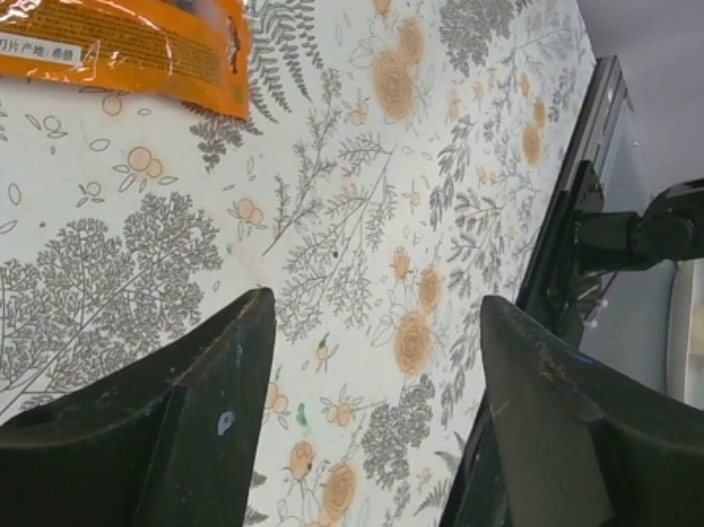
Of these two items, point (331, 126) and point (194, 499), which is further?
point (331, 126)

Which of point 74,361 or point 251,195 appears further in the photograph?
point 251,195

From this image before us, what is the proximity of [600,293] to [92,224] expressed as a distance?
601mm

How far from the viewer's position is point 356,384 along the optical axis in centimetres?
37.0

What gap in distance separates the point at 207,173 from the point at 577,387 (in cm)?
23.1

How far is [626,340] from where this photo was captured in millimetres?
792

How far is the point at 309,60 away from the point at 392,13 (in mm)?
96

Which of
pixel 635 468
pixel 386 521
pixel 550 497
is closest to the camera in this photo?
pixel 635 468

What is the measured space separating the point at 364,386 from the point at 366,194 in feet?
0.382

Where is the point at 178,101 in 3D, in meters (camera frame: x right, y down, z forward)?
(-0.077, -0.073, 0.276)

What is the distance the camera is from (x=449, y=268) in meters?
0.453

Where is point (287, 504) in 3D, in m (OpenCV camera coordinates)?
(-0.033, 0.124, 0.327)

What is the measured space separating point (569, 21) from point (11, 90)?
23.61 inches

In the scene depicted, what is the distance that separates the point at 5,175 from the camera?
22.1 cm

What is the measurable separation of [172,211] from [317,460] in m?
0.160

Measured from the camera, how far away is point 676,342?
0.940 m

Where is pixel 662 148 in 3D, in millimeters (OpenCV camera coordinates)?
(442, -163, 849)

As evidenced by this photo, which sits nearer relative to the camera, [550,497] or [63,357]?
[550,497]

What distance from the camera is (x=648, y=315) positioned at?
0.878 metres

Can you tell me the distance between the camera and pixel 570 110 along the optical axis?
2.135 ft

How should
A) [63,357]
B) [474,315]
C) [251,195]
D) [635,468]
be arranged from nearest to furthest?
[635,468] → [63,357] → [251,195] → [474,315]

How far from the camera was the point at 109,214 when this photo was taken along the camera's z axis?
0.251 m

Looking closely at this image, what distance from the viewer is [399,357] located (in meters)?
0.404
